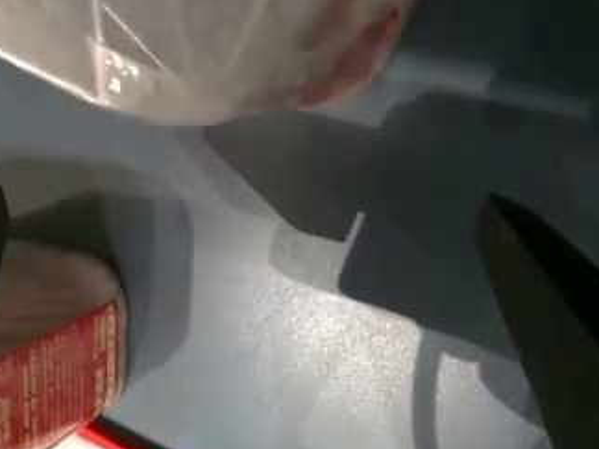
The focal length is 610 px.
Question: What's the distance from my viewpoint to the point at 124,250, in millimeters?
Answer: 186 millimeters

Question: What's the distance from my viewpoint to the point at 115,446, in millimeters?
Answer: 197 millimeters

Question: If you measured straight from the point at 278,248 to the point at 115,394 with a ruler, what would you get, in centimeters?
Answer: 7.0 centimeters

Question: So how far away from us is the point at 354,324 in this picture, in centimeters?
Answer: 16.9 centimeters

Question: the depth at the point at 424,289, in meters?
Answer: 0.162 meters

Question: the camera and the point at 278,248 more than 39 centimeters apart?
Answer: No

